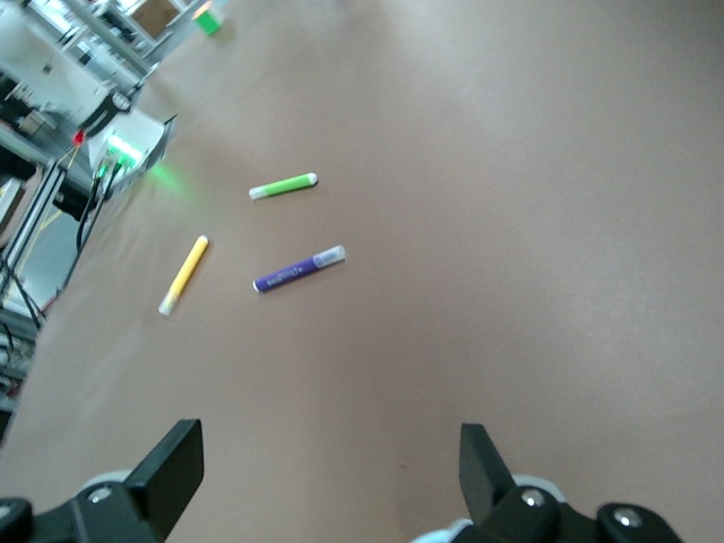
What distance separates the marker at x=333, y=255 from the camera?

0.494 metres

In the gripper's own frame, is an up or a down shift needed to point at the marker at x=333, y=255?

up

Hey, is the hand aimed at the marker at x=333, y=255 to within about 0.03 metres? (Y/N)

N

